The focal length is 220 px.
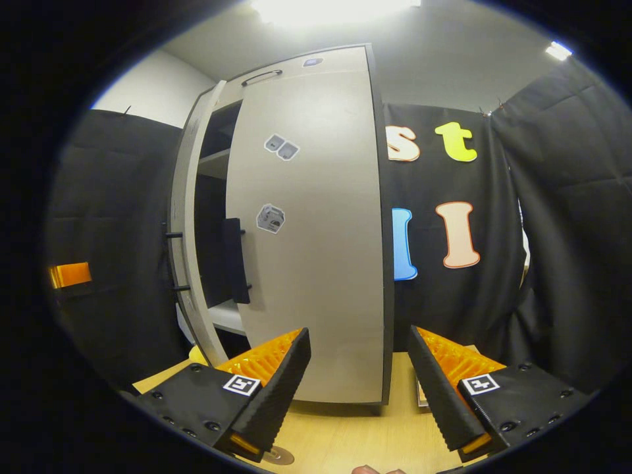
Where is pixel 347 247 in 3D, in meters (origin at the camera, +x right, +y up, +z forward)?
(0.042, -0.017, 0.281)

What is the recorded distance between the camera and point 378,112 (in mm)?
266

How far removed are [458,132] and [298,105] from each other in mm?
899

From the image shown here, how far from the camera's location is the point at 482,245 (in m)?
0.67

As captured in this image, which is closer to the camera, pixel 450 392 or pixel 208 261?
pixel 450 392

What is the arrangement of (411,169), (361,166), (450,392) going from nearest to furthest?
(450,392) → (361,166) → (411,169)

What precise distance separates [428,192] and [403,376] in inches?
32.56

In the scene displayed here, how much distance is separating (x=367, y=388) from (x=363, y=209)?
1.205 ft

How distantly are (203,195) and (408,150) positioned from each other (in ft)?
2.72

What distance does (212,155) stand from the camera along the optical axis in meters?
0.46

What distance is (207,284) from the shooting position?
543mm

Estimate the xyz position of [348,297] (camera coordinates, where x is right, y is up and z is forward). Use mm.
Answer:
(44, -98, 285)

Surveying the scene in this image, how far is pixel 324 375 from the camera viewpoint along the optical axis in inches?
12.04

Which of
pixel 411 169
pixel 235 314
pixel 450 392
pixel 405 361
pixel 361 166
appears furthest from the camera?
pixel 411 169

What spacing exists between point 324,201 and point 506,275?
89.6 cm

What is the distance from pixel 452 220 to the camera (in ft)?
2.36

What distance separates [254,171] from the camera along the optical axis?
29.8 centimetres

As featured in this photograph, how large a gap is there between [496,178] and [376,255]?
86.9 centimetres

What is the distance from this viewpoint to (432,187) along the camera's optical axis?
0.75 metres

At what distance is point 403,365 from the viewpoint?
1.989 ft

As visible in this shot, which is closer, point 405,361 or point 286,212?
point 286,212

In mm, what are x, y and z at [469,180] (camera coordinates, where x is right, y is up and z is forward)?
(651, 293, 704)
